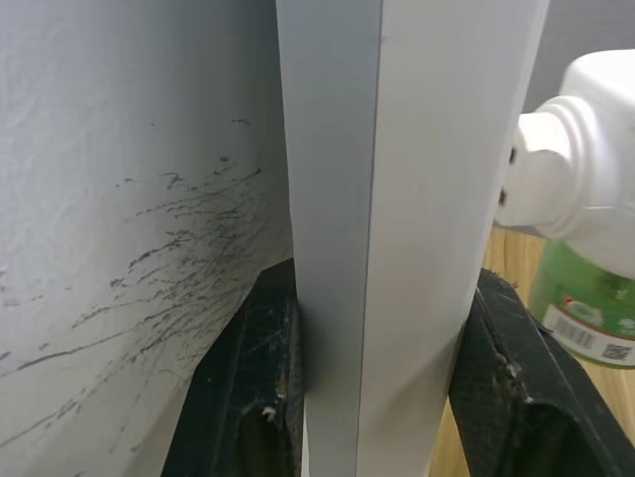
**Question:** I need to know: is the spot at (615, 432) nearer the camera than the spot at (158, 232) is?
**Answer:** yes

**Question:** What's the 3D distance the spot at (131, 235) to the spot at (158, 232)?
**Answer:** 0.6 cm

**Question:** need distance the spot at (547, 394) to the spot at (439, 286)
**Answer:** 2.0 cm

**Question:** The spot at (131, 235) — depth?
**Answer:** 7.4 cm

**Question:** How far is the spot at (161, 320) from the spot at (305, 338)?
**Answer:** 2.9 cm

